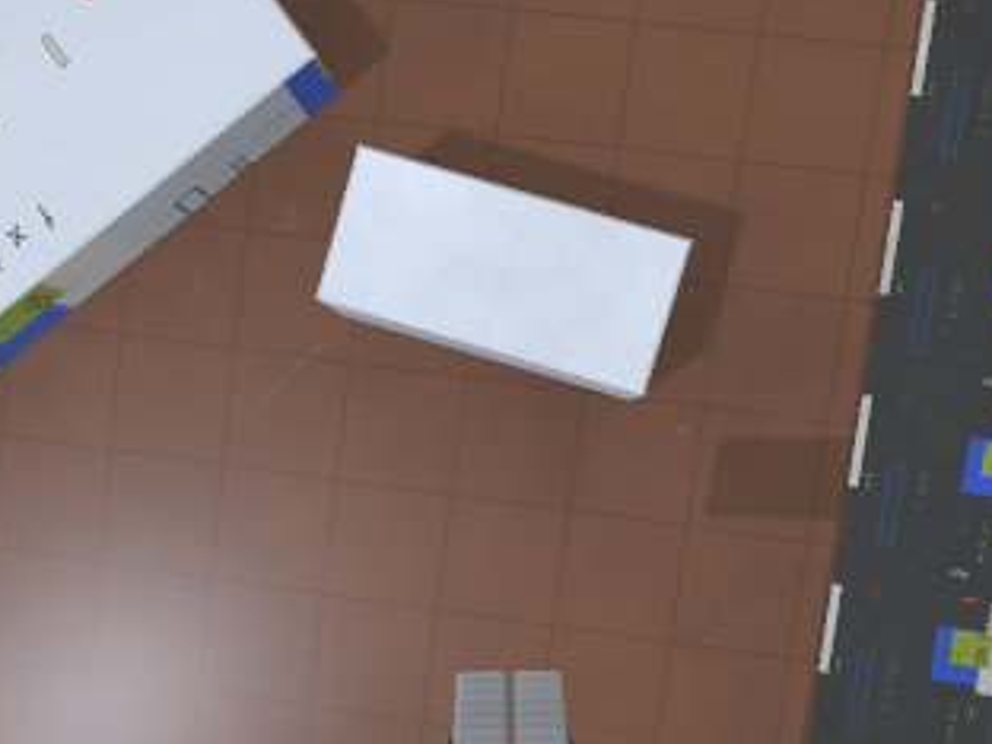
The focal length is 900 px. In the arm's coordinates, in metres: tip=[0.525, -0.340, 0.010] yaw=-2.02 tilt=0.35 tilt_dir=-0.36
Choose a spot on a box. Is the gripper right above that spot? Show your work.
Box: at (503, 271)
Where the gripper would land: (519, 604)
Error right in the image ≈ -0.001 m
Error up in the image ≈ 0.067 m
Image right, in the arm's axes = (cos(yaw), sin(yaw)) = (cos(-2.02), sin(-2.02)) = (-0.434, -0.901)
Image up, in the arm's axes = (-sin(yaw), cos(yaw)) = (0.901, -0.434)
Move = error right · image right + error up · image up = -0.001 · (-0.434, -0.901) + 0.067 · (0.901, -0.434) = (0.061, -0.028) m
Target = tip + move = (0.525, -0.340) + (0.061, -0.028) = (0.586, -0.368) m
Distance to move = √(0.061² + (-0.028)²) = 0.067 m
Lined up (within 0.02 m)? 0.067 ≥ 0.02, so no
